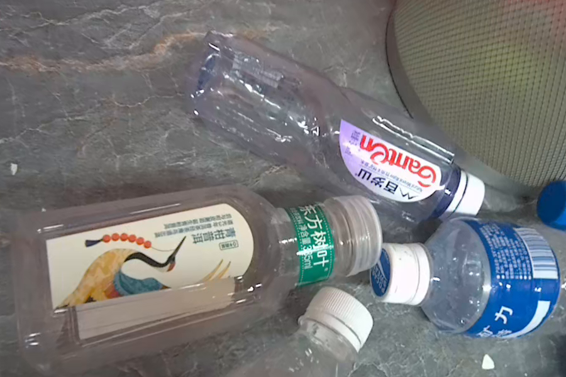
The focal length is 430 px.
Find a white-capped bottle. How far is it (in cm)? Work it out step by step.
Location: (497, 279)
Endpoints: (505, 337), (516, 225)
Size in the image = √((516 - 505)² + (337 - 225)²) = 113 px
True size ≈ 5.7 cm
Depth = focal length · true size / size in the image = 430 · 5.7 / 113 = 21.7 cm
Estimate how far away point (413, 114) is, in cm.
31.9
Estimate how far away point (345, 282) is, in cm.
25.6
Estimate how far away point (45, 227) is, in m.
0.16
